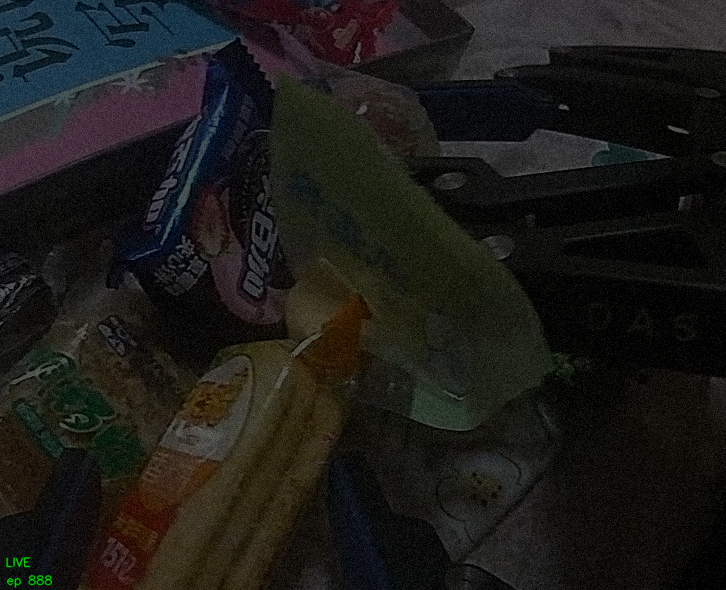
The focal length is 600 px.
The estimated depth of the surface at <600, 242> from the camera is 9.7 centimetres.
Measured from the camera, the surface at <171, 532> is 9.9 centimetres away.
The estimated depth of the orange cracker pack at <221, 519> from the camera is 9.9 centimetres.
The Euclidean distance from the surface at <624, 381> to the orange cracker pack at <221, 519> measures 13.5 centimetres.
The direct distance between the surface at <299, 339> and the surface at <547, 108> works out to 10.0 centimetres.
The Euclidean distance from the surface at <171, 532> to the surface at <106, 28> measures 19.6 centimetres.
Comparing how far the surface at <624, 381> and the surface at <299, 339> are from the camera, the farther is the surface at <624, 381>.
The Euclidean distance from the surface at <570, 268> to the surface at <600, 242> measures 0.9 centimetres.
